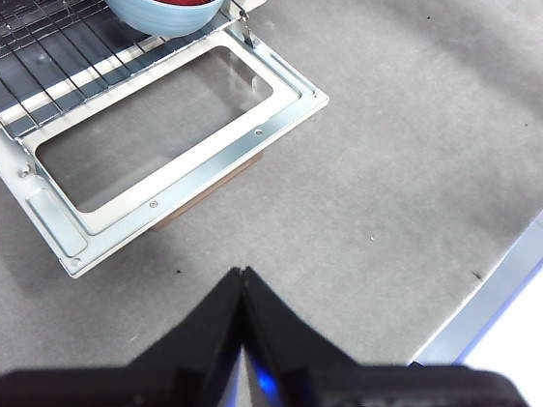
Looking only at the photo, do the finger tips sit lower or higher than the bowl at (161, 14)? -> lower
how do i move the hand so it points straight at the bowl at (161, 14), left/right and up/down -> left: 6.6 centimeters; up: 8.2 centimeters
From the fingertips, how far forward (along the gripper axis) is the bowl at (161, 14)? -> 28.4 centimeters
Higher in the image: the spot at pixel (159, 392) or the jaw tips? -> the jaw tips
